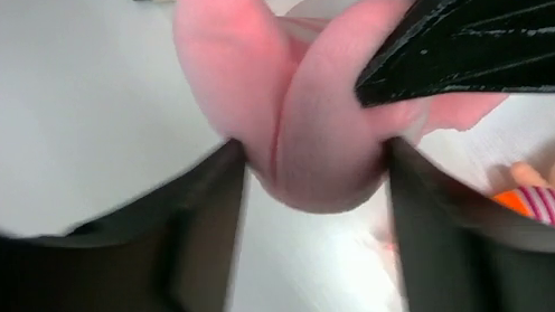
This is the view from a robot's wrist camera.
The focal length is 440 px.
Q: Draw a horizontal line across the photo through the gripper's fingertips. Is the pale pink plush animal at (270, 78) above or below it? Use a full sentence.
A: In the photo, the pale pink plush animal at (270, 78) is above the gripper's fingertips.
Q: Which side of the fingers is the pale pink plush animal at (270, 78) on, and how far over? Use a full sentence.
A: The left/right displacement of the pale pink plush animal at (270, 78) relative to the tool tip is 1.4 centimetres left.
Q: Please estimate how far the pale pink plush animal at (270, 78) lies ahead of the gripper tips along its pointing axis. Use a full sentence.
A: The gripper's remaining advance to be level with the pale pink plush animal at (270, 78) is 1.0 centimetres.
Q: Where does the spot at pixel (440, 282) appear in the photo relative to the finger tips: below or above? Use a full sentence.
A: In the photo, the spot at pixel (440, 282) is below the finger tips.
